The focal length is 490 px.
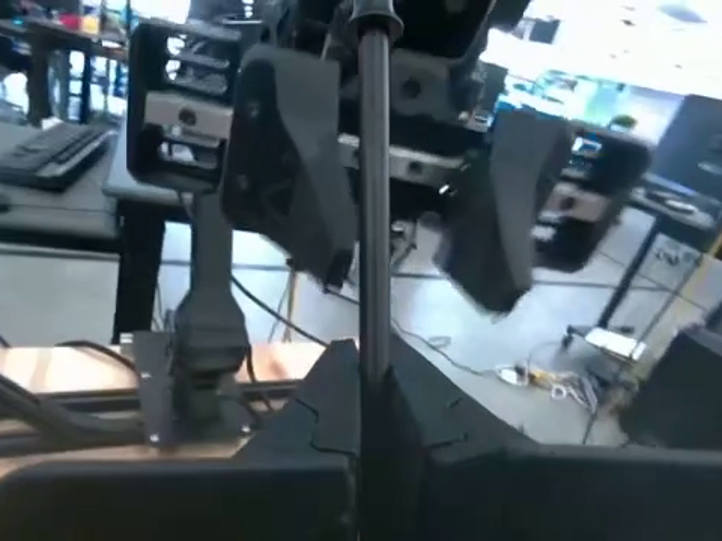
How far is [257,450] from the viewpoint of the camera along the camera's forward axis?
5.9cm

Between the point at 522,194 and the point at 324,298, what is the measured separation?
8.815 feet

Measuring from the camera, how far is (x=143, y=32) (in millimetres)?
148

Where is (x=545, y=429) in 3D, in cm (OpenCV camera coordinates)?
(83.9, 72.9, 231.6)

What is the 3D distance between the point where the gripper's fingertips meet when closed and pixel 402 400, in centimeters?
3.5

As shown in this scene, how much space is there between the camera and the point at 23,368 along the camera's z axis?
57.6 cm

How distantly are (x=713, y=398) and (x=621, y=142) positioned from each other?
2.475 m

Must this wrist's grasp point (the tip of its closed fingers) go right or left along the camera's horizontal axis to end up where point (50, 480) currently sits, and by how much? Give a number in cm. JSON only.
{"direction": "left", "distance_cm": 2.2}

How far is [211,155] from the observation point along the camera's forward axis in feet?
0.591

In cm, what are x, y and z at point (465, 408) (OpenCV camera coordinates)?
(1.5, 2.0, 7.3)

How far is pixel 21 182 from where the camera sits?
871 mm

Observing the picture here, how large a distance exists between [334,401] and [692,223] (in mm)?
2910

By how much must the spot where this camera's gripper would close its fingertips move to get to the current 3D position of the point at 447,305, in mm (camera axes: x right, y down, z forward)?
(547, 209, 3098)

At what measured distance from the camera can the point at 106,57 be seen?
301.3 centimetres

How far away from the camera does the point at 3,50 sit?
10.016ft

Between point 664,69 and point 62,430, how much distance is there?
4.980 metres

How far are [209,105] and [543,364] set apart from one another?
9.711 ft

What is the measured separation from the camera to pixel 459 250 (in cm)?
15.8

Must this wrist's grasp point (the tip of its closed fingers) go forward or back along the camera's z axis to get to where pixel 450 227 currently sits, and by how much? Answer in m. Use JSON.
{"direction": "forward", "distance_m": 0.066}

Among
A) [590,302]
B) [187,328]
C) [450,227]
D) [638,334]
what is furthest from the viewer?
[590,302]

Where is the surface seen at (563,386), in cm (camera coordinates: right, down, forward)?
(106.7, 62.0, 269.2)

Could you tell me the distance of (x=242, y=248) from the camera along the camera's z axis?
121.65 inches

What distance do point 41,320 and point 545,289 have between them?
343.5cm

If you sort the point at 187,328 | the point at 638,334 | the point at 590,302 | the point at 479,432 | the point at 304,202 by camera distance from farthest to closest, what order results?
1. the point at 590,302
2. the point at 638,334
3. the point at 187,328
4. the point at 304,202
5. the point at 479,432

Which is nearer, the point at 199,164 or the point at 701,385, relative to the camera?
the point at 199,164

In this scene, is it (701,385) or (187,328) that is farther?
(701,385)

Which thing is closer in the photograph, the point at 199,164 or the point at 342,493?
the point at 342,493
